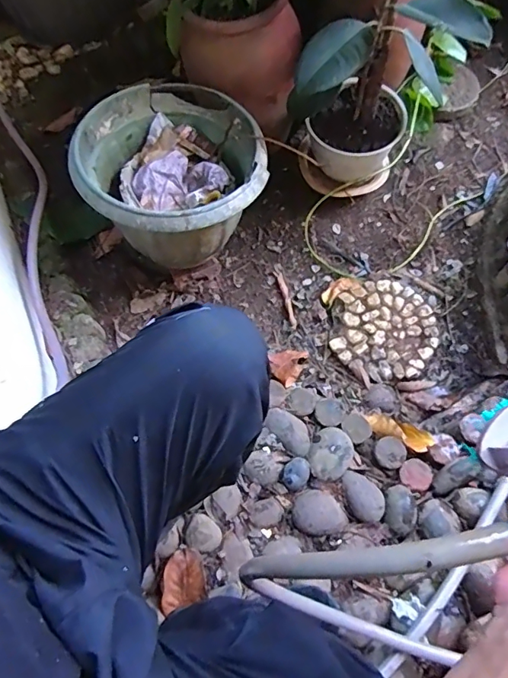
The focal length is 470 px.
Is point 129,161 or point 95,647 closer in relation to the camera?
point 95,647

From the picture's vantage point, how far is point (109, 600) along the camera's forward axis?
0.369 metres

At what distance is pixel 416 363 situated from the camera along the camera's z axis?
1.022m

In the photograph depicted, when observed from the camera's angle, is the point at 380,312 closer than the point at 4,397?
No

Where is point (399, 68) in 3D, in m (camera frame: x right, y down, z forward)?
(0.379, -0.706, 1.191)

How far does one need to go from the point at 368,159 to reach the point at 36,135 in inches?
35.34

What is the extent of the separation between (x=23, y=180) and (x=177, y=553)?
0.966m

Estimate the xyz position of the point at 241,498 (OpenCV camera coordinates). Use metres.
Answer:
(-0.021, 0.280, 0.834)

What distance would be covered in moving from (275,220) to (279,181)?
0.118m

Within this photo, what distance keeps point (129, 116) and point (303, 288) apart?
548 mm

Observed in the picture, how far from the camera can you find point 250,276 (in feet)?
3.827

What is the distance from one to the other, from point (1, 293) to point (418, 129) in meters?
1.128

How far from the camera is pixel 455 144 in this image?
4.270 feet

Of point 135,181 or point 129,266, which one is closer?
point 135,181

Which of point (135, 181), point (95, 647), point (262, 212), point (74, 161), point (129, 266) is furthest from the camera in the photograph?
point (262, 212)

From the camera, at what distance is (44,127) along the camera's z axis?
1.295 m

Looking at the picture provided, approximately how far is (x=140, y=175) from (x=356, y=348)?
0.605m

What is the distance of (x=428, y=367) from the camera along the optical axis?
1.030 metres

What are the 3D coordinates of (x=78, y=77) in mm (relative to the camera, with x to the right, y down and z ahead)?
(-525, -787, 1395)

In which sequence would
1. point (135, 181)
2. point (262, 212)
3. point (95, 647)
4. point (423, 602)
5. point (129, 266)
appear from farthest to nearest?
1. point (262, 212)
2. point (129, 266)
3. point (135, 181)
4. point (423, 602)
5. point (95, 647)

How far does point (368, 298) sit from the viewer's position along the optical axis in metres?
1.090

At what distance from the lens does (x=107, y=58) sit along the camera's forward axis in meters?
1.399

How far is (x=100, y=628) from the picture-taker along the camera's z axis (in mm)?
353
